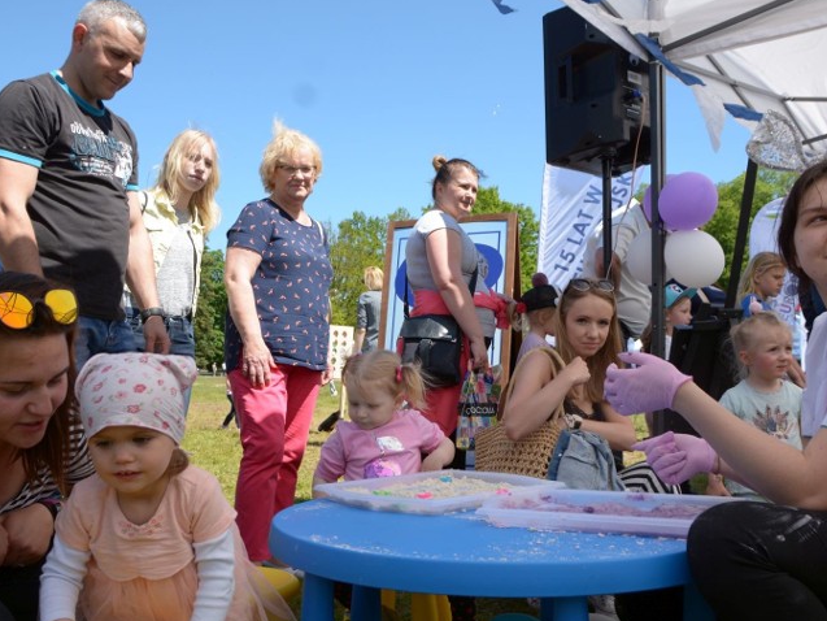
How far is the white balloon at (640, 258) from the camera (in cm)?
462.5
